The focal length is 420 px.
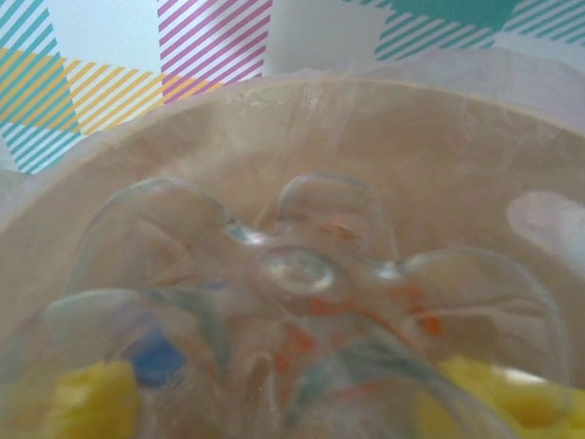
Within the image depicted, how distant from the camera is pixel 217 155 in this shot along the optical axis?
161 mm

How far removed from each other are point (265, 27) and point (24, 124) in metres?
0.271

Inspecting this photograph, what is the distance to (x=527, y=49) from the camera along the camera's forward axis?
334 mm

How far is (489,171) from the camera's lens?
190 mm

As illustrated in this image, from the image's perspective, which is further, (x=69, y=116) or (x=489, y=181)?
(x=69, y=116)

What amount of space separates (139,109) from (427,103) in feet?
0.989

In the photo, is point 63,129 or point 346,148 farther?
point 63,129

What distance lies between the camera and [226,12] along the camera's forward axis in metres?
0.316

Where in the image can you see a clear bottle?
[297,273]

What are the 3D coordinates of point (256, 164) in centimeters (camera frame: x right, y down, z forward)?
(-1.5, -2.3, 17.5)

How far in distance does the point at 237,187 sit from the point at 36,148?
36.6 cm

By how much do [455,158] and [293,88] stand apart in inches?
3.27

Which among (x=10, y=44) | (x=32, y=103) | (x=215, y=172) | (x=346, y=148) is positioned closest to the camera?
(x=215, y=172)

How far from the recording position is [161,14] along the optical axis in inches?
12.53

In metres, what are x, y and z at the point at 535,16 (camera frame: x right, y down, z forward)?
(0.179, -0.150, 0.314)

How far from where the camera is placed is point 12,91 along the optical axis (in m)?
0.376

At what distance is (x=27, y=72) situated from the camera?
1.184 feet

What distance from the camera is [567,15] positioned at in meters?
0.312
